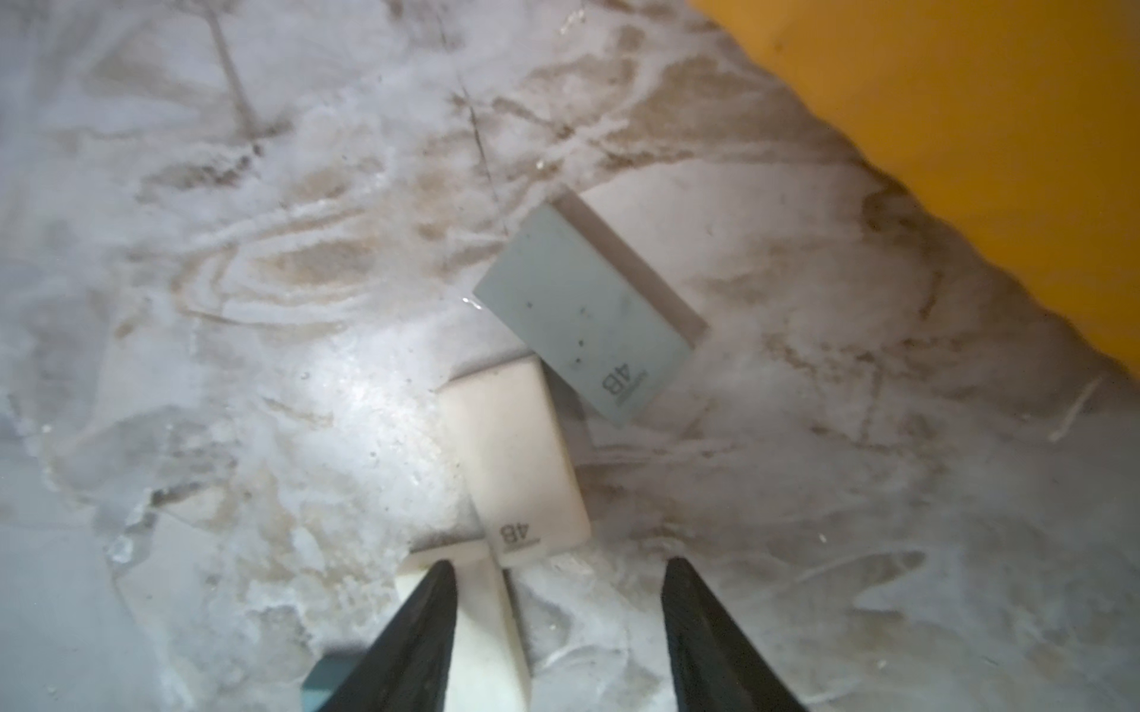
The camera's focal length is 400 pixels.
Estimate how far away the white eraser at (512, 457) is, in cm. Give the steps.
Actual size ≈ 4.4 cm
Edge pixels: (486, 370), (543, 556)
Size in pixels = √((543 - 486)² + (556 - 370)²) = 195 px
Distance = focal length · actual size / size in pixels = 400 · 4.4 / 195 = 9.0 cm
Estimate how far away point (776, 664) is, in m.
0.109
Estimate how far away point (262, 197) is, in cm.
9.3
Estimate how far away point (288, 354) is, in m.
0.100
